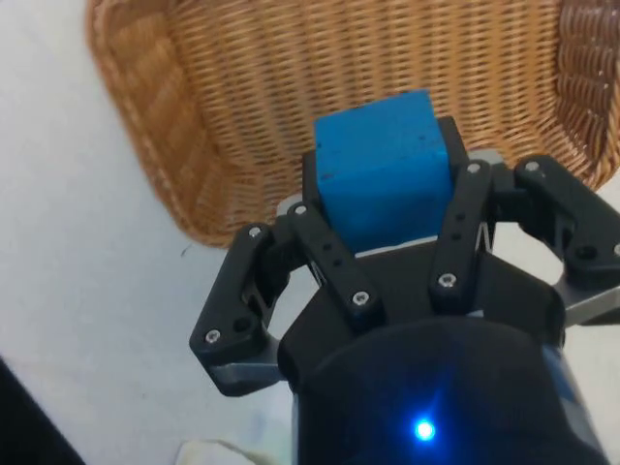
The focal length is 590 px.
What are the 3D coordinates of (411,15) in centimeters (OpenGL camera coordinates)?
(6.0, 13.8, -36.2)

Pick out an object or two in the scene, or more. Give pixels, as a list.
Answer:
- cube (382,166)

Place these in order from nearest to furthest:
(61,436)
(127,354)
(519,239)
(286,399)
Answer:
(519,239) < (127,354) < (286,399) < (61,436)

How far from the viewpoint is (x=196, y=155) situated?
40.5 cm

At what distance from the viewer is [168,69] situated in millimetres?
371

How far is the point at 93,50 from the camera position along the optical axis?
12.64 inches

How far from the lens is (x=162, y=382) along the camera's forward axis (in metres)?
0.615

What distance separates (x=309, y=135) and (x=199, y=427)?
1.314ft

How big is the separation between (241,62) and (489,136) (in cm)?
17.7

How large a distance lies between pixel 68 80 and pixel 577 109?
1.114ft

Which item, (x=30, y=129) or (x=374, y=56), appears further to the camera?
(x=30, y=129)

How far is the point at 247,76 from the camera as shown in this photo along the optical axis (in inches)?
15.12

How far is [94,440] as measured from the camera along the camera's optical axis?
68.6 centimetres

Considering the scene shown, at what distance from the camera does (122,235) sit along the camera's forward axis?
492 mm

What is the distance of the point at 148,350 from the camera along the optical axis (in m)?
0.583

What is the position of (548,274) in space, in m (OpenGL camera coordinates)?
(0.200, -0.027, -0.500)

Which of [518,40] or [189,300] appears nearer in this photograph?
[518,40]

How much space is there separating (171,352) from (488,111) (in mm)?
372
